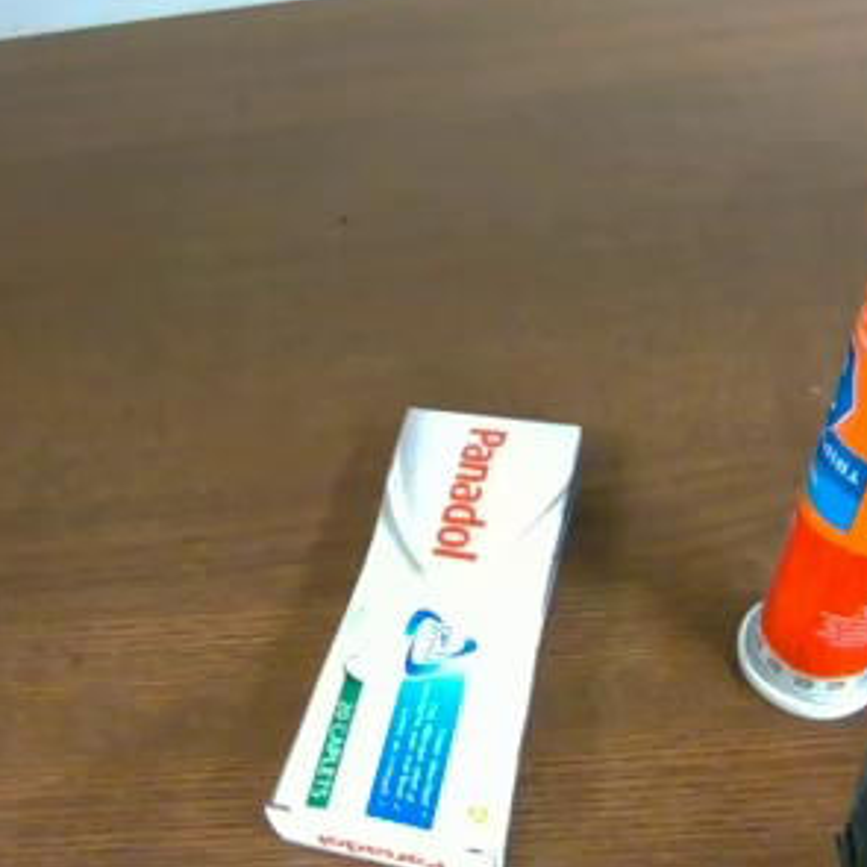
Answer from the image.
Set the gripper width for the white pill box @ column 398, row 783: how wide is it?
4.6 cm.

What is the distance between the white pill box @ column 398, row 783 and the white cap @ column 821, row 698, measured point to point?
10.4 cm.

